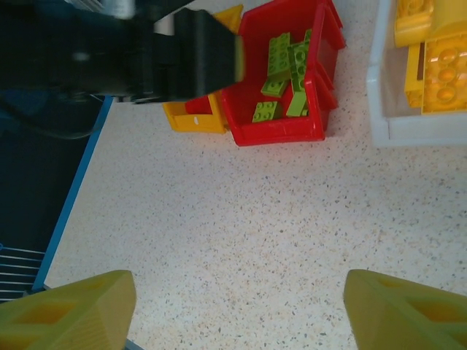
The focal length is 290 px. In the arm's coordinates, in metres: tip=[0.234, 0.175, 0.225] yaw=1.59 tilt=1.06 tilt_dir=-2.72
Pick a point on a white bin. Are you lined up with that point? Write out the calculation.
White bin: at (381, 95)
Going straight down, the gripper lands at: (380, 307)
Error right in the image ~ 0.051 m
Error up in the image ~ 0.166 m
Image right, in the arm's axes = (cos(yaw), sin(yaw)) = (cos(1.59), sin(1.59)) = (-0.019, 1.000)
Image up, in the arm's axes = (-sin(yaw), cos(yaw)) = (-1.000, -0.019)
Move = error right * image right + error up * image up = 0.051 * (-0.019, 1.000) + 0.166 * (-1.000, -0.019) = (-0.167, 0.048) m
Goal = tip + move = (0.234, 0.175) + (-0.167, 0.048) = (0.067, 0.223) m
Distance to move = sqrt((-0.167)**2 + 0.048**2) = 0.174 m
Lined up (within 0.02 m)? 0.174 >= 0.02, so no
